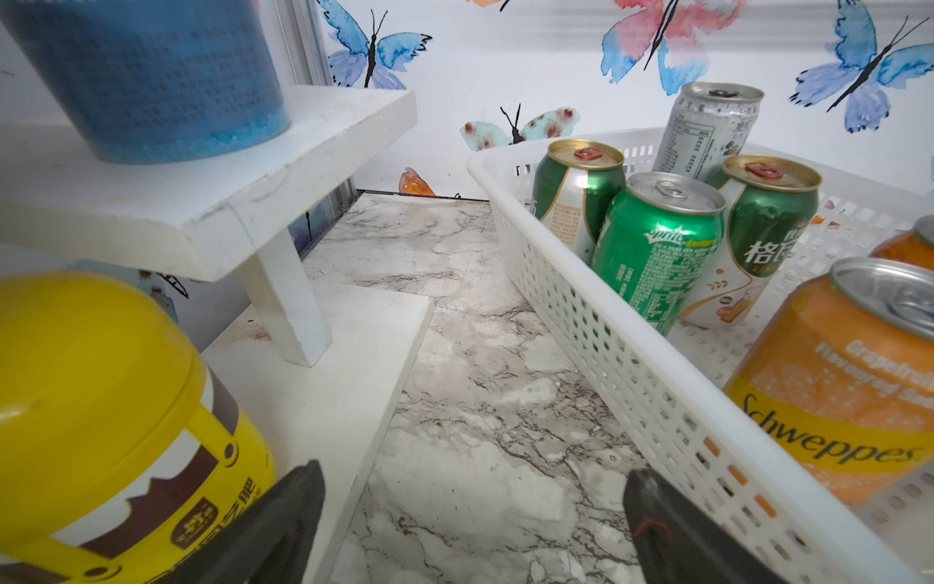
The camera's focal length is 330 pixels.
1. Panning which way, left or right, would be sensible if you want the white basket located at (686, 441) centred in the shot?
right
2. A curtain is raised over the photo from its bottom edge. Which of the silver can located at (715, 112) or the bright green can located at (663, 226) gets covered first?
the bright green can
3. To crop the orange can located at (832, 382) out of the photo while keeping the dark green can located at (579, 175), which edge should you trim from: bottom or top?
bottom
4. If you crop this photo from the top edge downward, is the orange can located at (832, 382) the last of the two to be cut away, compared with the bright green can located at (663, 226)?
yes
5. Were the orange can located at (832, 382) swapped with the dark green can located at (579, 175), would the orange can located at (832, 382) move toward the right side of the frame?
no
6. To hold on to the bright green can located at (663, 226) for as long as possible while panning, which way should the camera go, left or right?
right
